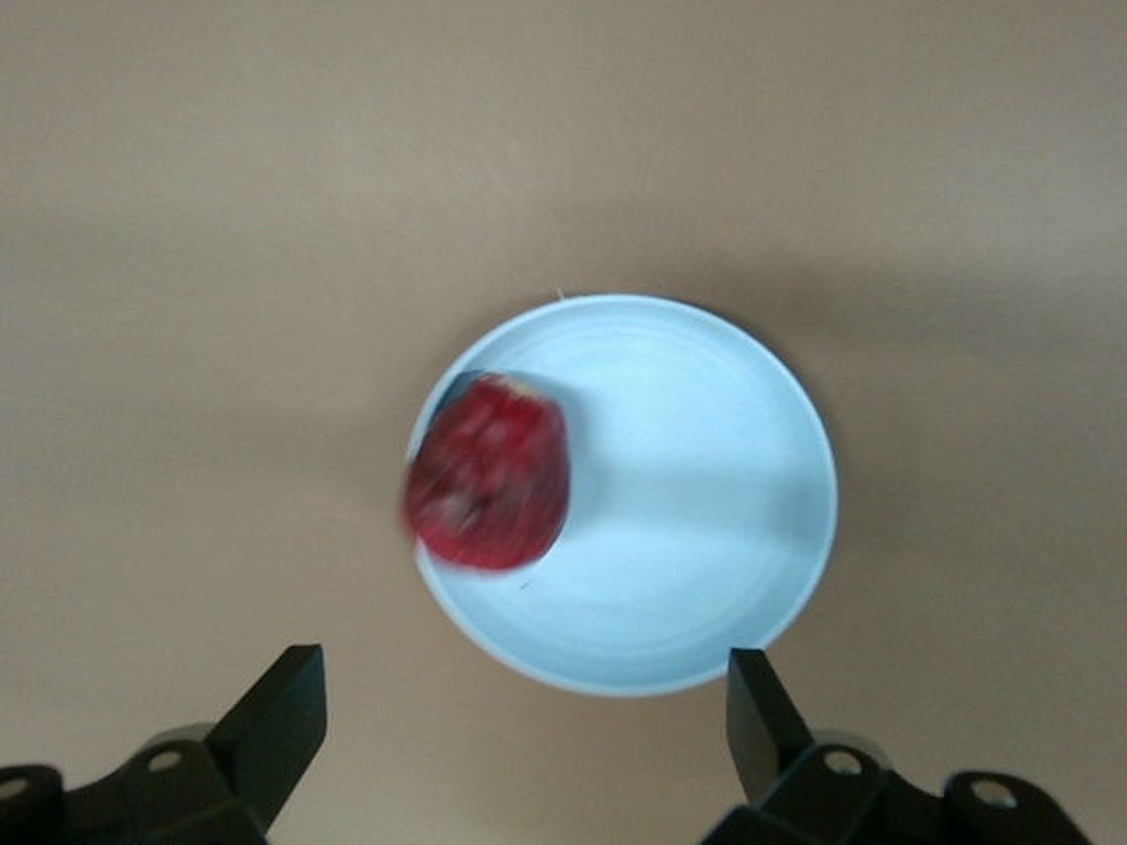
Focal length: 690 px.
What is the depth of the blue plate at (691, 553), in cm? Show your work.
Physical size ≈ 19.8 cm
Edge pixels: (622, 296), (622, 694)
Size in the image = 694 − 296 = 398 px
Distance = focal length × physical size / size in the image = 690 × 19.8 / 398 = 34.3 cm
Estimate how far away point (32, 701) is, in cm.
41.2
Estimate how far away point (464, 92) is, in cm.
29.6
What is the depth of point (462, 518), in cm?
25.4
